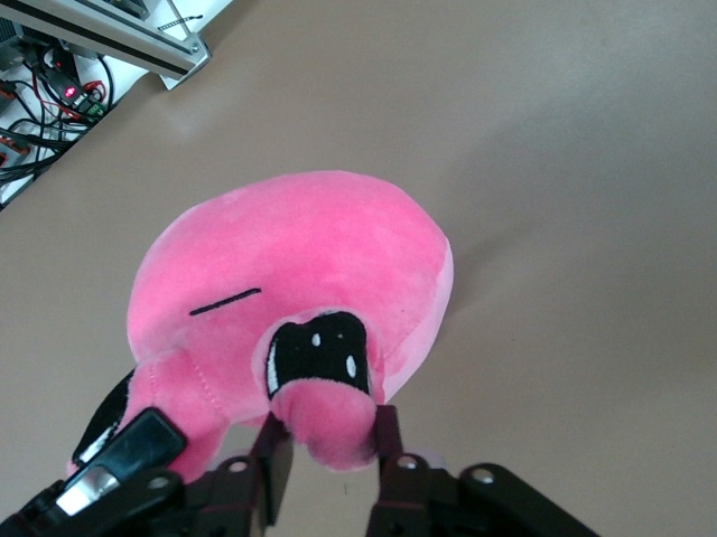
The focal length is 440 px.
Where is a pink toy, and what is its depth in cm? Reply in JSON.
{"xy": [289, 299], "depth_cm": 19.2}
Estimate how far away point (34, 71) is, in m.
0.630
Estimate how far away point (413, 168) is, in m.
0.555
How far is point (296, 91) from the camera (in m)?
0.576
